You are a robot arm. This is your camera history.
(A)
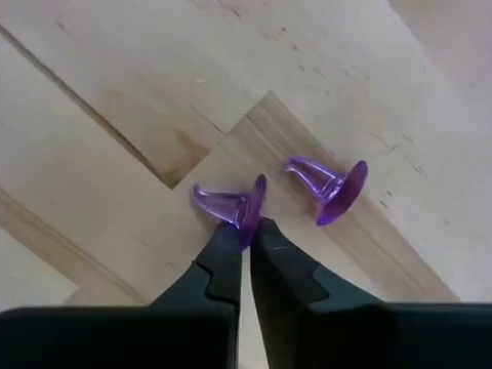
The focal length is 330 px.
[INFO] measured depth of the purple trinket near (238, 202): 11 cm
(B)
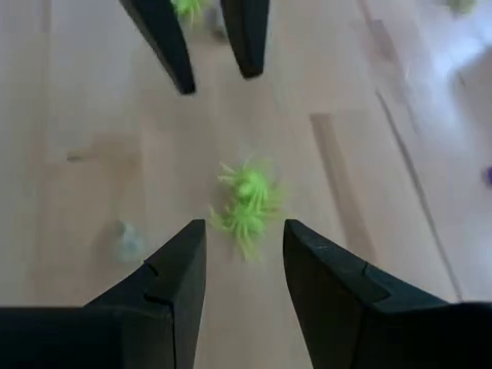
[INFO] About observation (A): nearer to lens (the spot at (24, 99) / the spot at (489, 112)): the spot at (24, 99)
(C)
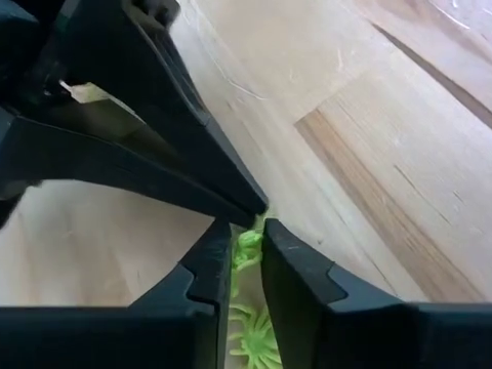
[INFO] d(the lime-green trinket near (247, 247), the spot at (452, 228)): 6 cm
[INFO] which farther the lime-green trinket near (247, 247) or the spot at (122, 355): the lime-green trinket near (247, 247)
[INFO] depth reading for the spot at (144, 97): 9 cm
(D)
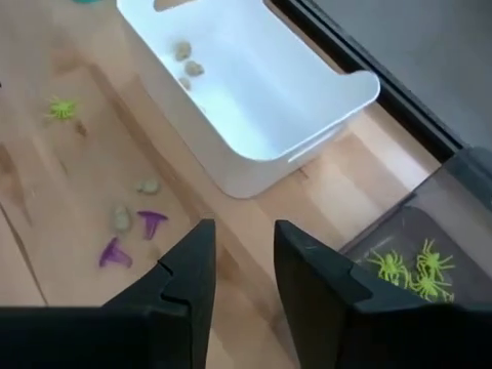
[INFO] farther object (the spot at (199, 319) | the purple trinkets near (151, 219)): the purple trinkets near (151, 219)
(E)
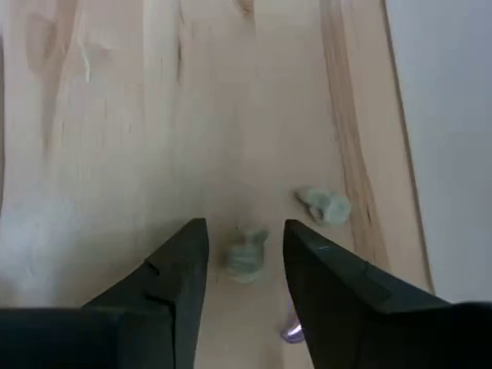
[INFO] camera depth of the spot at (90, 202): 9 cm
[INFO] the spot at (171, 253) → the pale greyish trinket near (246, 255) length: 3 cm
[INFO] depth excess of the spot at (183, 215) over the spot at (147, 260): 3 cm
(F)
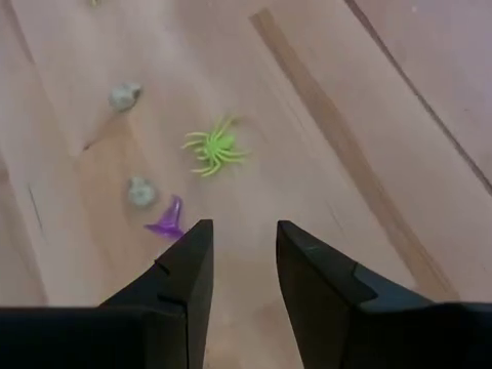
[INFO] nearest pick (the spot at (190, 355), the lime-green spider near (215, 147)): the spot at (190, 355)
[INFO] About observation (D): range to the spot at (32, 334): 3 cm
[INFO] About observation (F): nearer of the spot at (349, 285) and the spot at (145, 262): the spot at (349, 285)
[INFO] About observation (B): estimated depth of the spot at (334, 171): 17 cm
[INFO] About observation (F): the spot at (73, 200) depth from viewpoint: 19 cm
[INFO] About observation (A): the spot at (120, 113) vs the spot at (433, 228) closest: the spot at (120, 113)
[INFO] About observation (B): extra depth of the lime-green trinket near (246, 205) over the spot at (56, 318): 12 cm
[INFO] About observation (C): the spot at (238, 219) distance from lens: 11 cm
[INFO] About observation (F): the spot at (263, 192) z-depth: 16 cm
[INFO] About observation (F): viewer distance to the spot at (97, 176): 19 cm
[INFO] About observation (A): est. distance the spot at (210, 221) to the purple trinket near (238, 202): 1 cm
